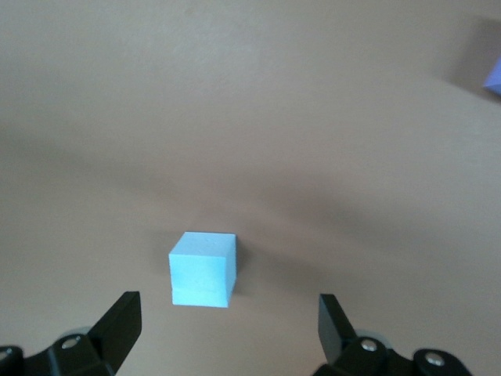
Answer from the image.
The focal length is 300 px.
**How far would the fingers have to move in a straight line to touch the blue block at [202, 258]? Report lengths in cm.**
13.9 centimetres

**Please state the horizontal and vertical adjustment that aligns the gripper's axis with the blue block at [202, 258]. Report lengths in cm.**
left: 3.7 centimetres and down: 2.4 centimetres

